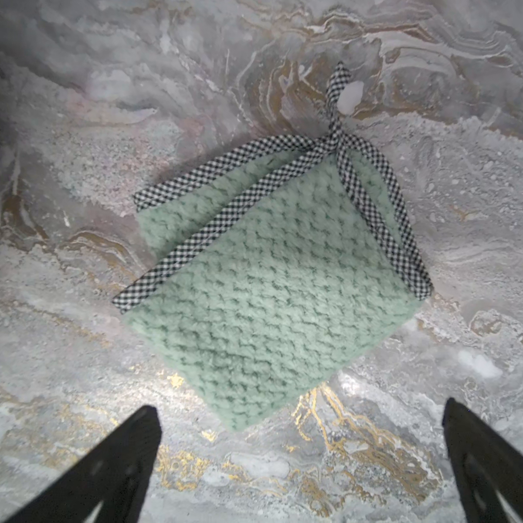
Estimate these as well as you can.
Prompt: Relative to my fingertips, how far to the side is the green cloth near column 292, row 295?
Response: 8 mm to the left

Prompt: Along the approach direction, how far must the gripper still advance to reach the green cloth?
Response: 74 mm

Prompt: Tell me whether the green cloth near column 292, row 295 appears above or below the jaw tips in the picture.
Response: above

